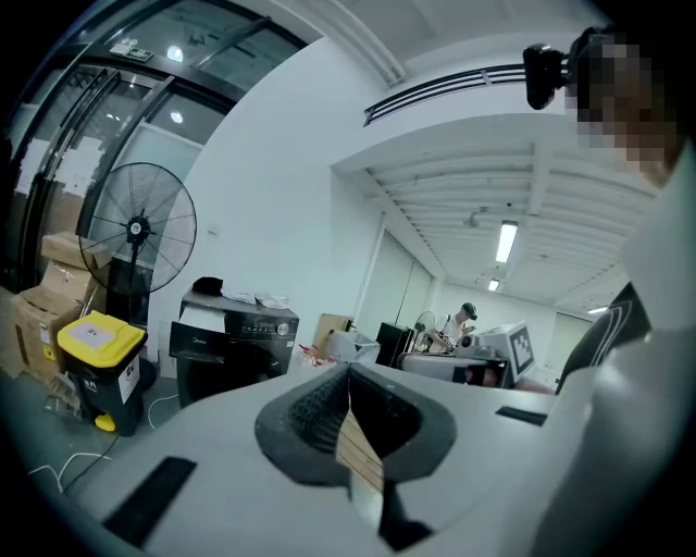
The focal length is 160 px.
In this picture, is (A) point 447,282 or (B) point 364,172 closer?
(B) point 364,172

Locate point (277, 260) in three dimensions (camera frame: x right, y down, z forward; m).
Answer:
(-0.675, -0.192, 1.506)

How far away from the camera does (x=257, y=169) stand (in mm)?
1194

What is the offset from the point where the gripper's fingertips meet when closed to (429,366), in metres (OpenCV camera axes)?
(0.084, 0.044, 0.054)

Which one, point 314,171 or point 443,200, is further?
point 443,200

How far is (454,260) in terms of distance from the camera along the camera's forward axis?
12.265ft

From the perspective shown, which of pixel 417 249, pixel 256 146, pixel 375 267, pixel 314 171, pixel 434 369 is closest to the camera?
pixel 434 369

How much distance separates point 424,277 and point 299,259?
391.6 centimetres

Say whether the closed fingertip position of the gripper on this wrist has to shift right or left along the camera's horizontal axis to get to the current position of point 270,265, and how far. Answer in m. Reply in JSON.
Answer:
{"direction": "left", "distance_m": 0.742}

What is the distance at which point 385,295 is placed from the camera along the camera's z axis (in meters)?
3.109

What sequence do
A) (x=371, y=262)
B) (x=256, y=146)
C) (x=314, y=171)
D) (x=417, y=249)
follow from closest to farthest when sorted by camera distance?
(x=256, y=146) → (x=314, y=171) → (x=371, y=262) → (x=417, y=249)

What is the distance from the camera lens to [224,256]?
1.173 m

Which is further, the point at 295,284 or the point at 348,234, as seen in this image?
the point at 348,234

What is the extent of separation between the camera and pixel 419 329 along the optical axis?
3.128m

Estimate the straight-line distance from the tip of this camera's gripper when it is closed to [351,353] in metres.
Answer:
1.802

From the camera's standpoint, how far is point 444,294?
505.4 cm

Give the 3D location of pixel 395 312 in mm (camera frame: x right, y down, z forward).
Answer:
(1052, 720, 3524)

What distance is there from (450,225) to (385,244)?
3.888ft

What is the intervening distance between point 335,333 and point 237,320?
1.477 metres

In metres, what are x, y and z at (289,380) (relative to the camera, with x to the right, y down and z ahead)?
(-0.033, 0.057, 0.083)

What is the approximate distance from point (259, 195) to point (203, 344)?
4.344 ft

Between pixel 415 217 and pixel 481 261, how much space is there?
1.925 m

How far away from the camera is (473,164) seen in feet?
3.892

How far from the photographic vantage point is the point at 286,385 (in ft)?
0.248

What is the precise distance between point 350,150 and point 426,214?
5.437ft

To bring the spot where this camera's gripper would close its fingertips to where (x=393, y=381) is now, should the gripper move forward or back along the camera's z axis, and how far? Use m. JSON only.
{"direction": "back", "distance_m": 0.025}

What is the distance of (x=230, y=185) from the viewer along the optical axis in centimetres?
108.1
